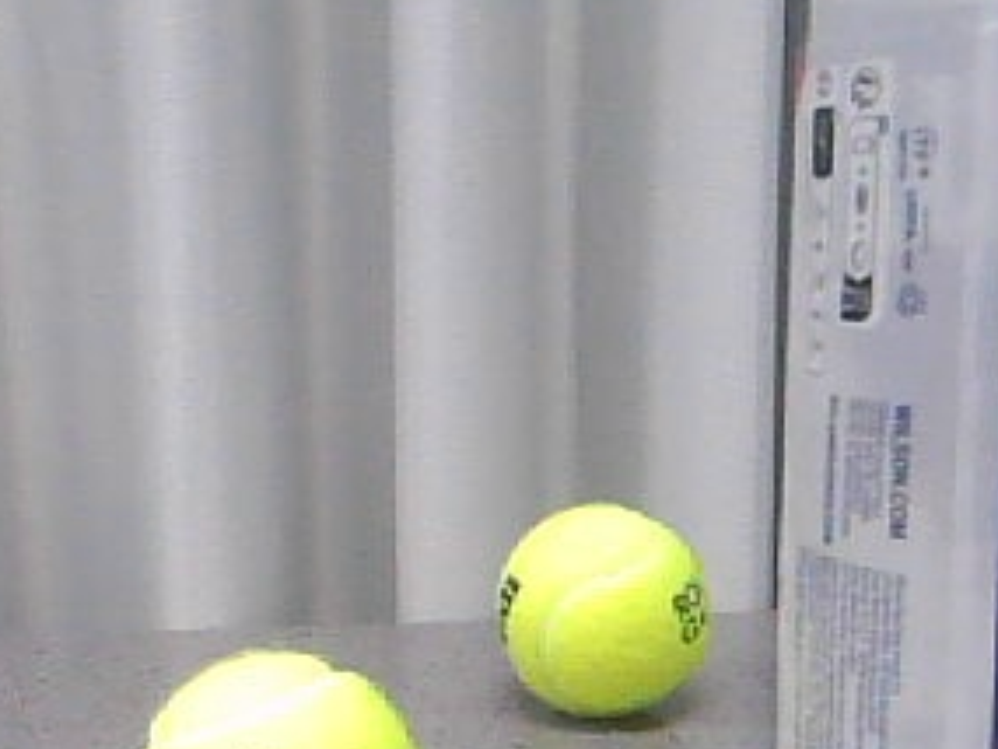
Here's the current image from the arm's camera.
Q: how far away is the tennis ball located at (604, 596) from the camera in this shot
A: About 52.4cm
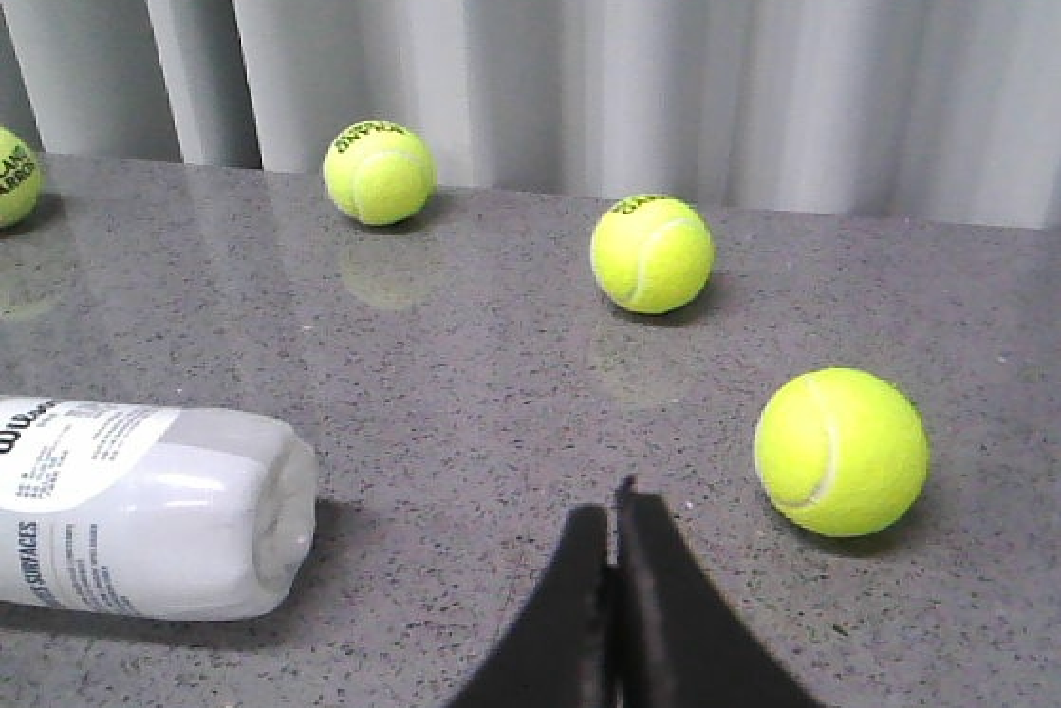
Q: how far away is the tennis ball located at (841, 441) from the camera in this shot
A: About 35.3cm
